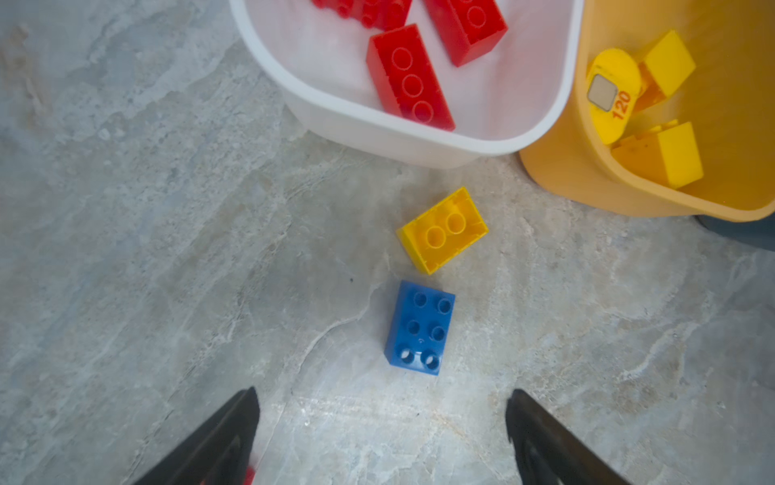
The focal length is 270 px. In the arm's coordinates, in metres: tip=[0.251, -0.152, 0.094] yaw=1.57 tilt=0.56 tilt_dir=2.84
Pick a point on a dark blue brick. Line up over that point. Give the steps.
Dark blue brick: at (424, 305)
Going straight down, the gripper lands at: (355, 341)
Error right in the picture: about 0.039 m
Error up in the picture: about 0.023 m
Picture right, in the arm's axes = (cos(yaw), sin(yaw)) = (cos(1.57), sin(1.57)) = (0.001, 1.000)
Picture up, in the arm's axes = (-sin(yaw), cos(yaw)) = (-1.000, 0.001)
Move = error right * picture right + error up * picture up = 0.039 * (0.001, 1.000) + 0.023 * (-1.000, 0.001) = (-0.023, 0.039) m
Goal = tip + move = (0.251, -0.152) + (-0.023, 0.039) = (0.228, -0.113) m
Distance to move = sqrt((-0.023)^2 + 0.039^2) = 0.045 m
Already lined up (within 0.02 m)? 0.045 >= 0.02, so no
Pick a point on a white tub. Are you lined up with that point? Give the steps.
White tub: at (507, 93)
Going straight down, the gripper lands at: (355, 341)
Error right in the picture: about 0.098 m
Error up in the picture: about 0.151 m
Picture right, in the arm's axes = (cos(yaw), sin(yaw)) = (cos(1.57), sin(1.57)) = (0.001, 1.000)
Picture up, in the arm's axes = (-sin(yaw), cos(yaw)) = (-1.000, 0.001)
Move = error right * picture right + error up * picture up = 0.098 * (0.001, 1.000) + 0.151 * (-1.000, 0.001) = (-0.151, 0.098) m
Goal = tip + move = (0.251, -0.152) + (-0.151, 0.098) = (0.100, -0.054) m
Distance to move = sqrt((-0.151)^2 + 0.098^2) = 0.180 m
Lined up (within 0.02 m)? 0.180 >= 0.02, so no
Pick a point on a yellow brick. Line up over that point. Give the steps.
Yellow brick: at (437, 236)
Going straight down, the gripper lands at: (355, 341)
Error right in the picture: about 0.049 m
Error up in the picture: about 0.062 m
Picture right, in the arm's axes = (cos(yaw), sin(yaw)) = (cos(1.57), sin(1.57)) = (0.001, 1.000)
Picture up, in the arm's axes = (-sin(yaw), cos(yaw)) = (-1.000, 0.001)
Move = error right * picture right + error up * picture up = 0.049 * (0.001, 1.000) + 0.062 * (-1.000, 0.001) = (-0.062, 0.049) m
Goal = tip + move = (0.251, -0.152) + (-0.062, 0.049) = (0.189, -0.103) m
Distance to move = sqrt((-0.062)^2 + 0.049^2) = 0.079 m
Already lined up (within 0.02 m)? 0.079 >= 0.02, so no
